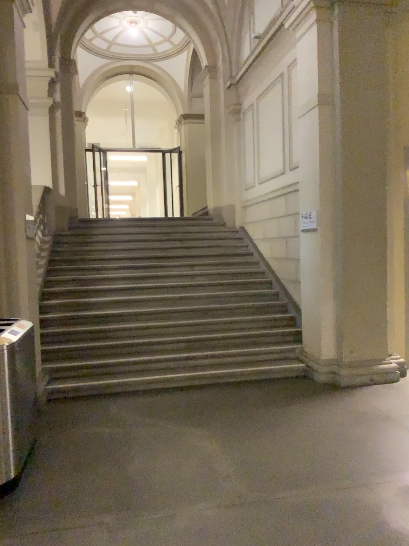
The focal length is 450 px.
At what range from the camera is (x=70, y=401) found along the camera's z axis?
464cm

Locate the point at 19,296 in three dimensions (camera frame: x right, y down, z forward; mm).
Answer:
(-1853, 249, 4516)

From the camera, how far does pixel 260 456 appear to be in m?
3.36

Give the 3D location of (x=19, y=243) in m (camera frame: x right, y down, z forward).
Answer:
(-1.84, -0.28, 4.47)

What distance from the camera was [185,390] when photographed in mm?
4863

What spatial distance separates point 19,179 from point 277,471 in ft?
11.6

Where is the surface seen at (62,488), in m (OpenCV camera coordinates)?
(-0.94, 1.43, 2.99)

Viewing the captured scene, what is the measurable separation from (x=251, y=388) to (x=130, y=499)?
90.2 inches

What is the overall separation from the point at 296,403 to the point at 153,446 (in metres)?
1.55

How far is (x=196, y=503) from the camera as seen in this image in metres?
2.79

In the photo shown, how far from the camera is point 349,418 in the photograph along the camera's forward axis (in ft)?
13.1

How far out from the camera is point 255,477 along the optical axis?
3061 millimetres

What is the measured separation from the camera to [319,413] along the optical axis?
4.12m

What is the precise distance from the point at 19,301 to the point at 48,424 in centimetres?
126

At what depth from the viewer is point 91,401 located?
4629 mm

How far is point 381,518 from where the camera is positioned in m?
2.58

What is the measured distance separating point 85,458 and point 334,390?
2.63 metres
